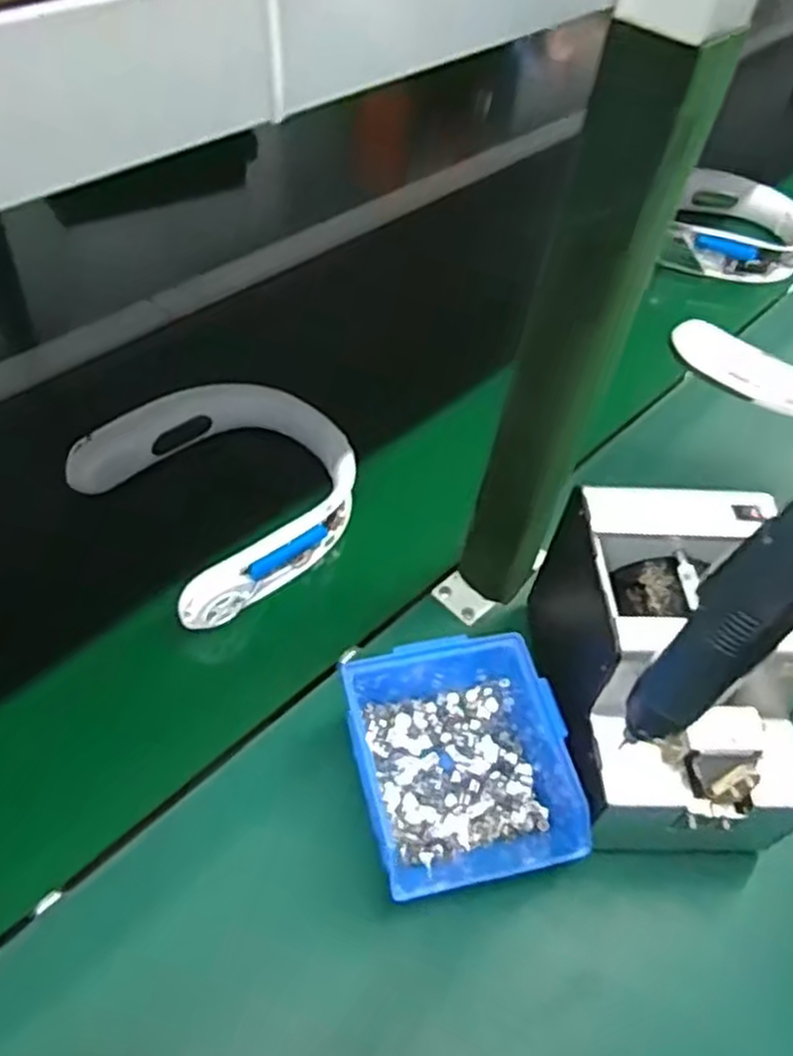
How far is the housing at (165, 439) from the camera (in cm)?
64.2
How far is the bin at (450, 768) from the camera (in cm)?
48.9
